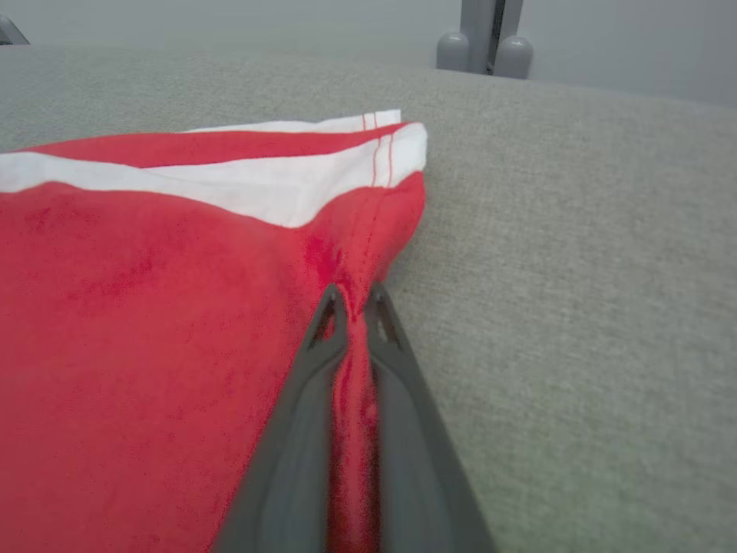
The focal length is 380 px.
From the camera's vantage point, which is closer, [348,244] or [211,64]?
[348,244]

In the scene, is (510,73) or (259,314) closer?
(259,314)

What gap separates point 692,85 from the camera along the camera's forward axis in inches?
15.53

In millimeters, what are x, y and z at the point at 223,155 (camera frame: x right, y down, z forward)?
(-65, -55, 167)

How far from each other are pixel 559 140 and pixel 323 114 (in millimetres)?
115

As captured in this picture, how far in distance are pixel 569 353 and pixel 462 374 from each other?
3.2cm

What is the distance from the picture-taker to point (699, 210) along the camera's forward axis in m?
0.14

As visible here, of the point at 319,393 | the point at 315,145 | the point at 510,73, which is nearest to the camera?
the point at 319,393

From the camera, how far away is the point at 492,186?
15.4 centimetres

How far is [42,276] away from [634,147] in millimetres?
247

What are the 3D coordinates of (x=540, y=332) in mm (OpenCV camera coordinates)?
(53, 17, 116)

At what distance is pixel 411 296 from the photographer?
12.6cm

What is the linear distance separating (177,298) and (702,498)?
0.16m

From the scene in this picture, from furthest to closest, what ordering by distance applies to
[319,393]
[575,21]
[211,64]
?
[575,21] > [211,64] > [319,393]

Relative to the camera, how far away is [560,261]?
13.0cm

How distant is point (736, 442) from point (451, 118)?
0.526 feet

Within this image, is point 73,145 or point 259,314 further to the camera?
point 73,145

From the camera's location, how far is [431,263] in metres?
0.13

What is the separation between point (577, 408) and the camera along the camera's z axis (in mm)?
104

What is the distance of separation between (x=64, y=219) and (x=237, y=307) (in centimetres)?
9.2

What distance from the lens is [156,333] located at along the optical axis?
118 mm

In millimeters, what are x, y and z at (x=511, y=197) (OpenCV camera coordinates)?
(57, -32, 150)

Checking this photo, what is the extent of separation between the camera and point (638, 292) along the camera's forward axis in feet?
0.40
